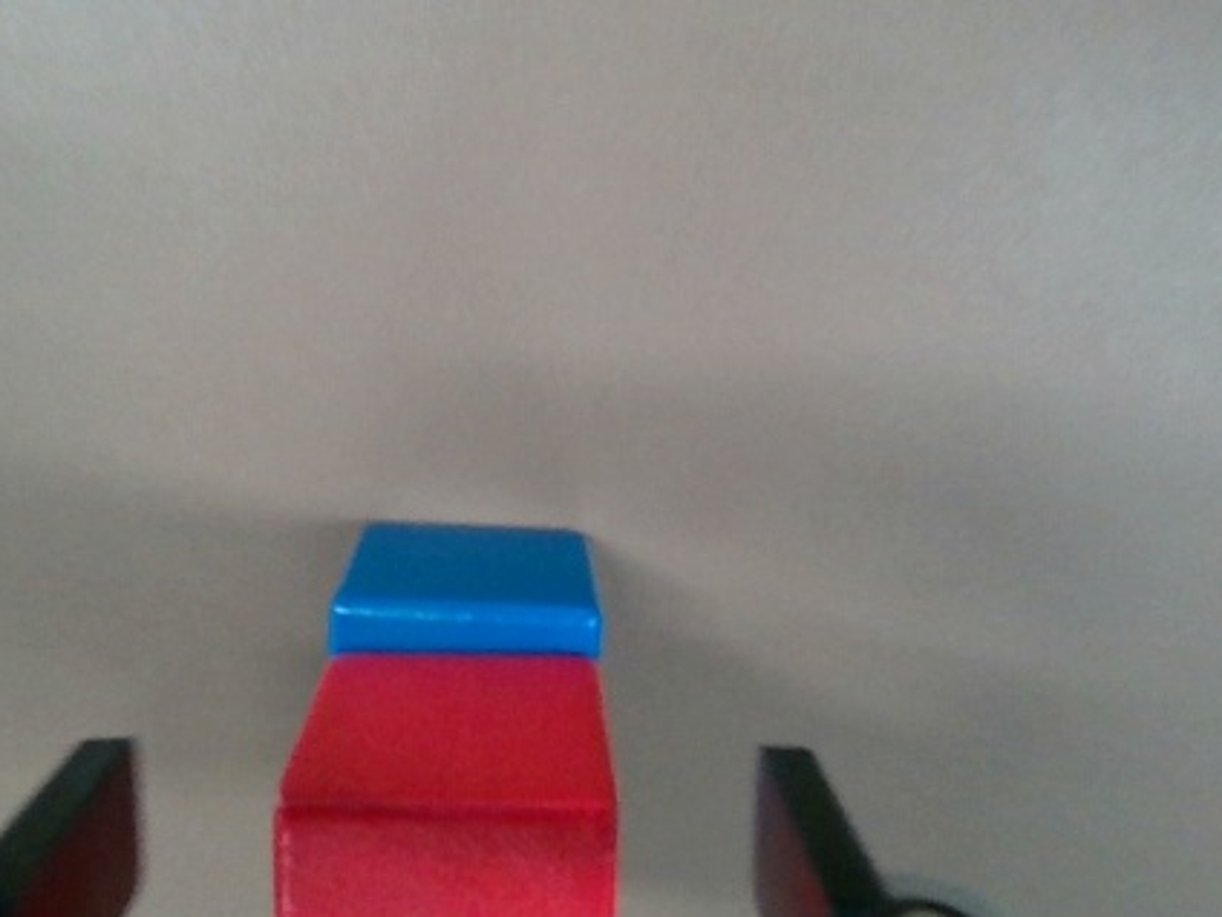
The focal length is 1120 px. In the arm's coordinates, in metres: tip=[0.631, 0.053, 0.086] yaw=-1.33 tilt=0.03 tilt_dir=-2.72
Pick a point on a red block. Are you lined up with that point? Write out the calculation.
Red block: pixel (445, 860)
Going straight down, the gripper lands at: (458, 780)
Offset right in the image ≈ -0.001 m
Offset up in the image ≈ -0.003 m
Image right, in the arm's axes = (cos(yaw), sin(yaw)) = (cos(-1.33), sin(-1.33)) = (0.238, -0.971)
Image up, in the arm's axes = (-sin(yaw), cos(yaw)) = (0.971, 0.238)
Move = offset right * image right + offset up * image up = -0.001 * (0.238, -0.971) + (-0.003) * (0.971, 0.238) = (-0.003, 0.000) m
Goal = tip + move = (0.631, 0.053) + (-0.003, 0.000) = (0.628, 0.053) m
Length of the move = sqrt((-0.003)^2 + 0.000^2) = 0.003 m
Lined up (within 0.02 m)? 0.003 < 0.02, so yes
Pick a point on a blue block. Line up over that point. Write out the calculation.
Blue block: pixel (462, 586)
Going straight down, the gripper lands at: (458, 780)
Offset right in the image ≈ -0.001 m
Offset up in the image ≈ 0.013 m
Image right, in the arm's axes = (cos(yaw), sin(yaw)) = (cos(-1.33), sin(-1.33)) = (0.238, -0.971)
Image up, in the arm's axes = (-sin(yaw), cos(yaw)) = (0.971, 0.238)
Move = offset right * image right + offset up * image up = -0.001 * (0.238, -0.971) + 0.013 * (0.971, 0.238) = (0.012, 0.004) m
Goal = tip + move = (0.631, 0.053) + (0.012, 0.004) = (0.643, 0.057) m
Length of the move = sqrt(0.012^2 + 0.004^2) = 0.013 m
Lined up before the move (within 0.02 m)? 0.013 < 0.02, so yes
